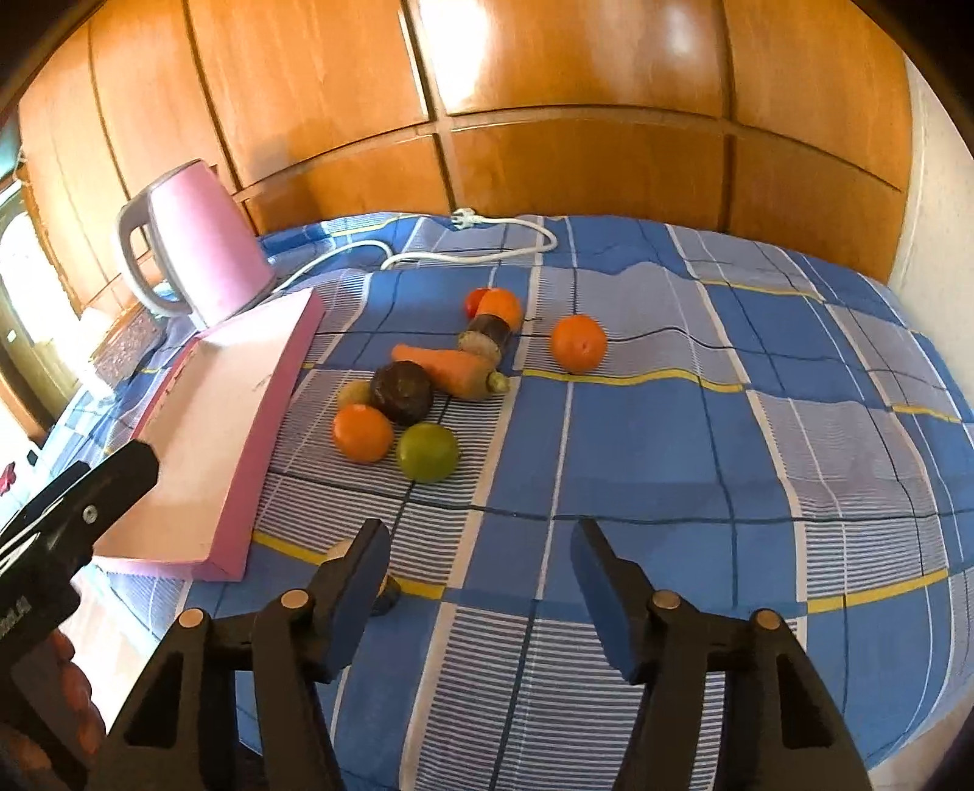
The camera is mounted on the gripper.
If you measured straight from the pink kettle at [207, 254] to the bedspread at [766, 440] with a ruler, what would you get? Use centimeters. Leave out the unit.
58.2

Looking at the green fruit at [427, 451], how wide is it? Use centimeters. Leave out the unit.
3.3

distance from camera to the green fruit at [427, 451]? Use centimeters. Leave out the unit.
18.9

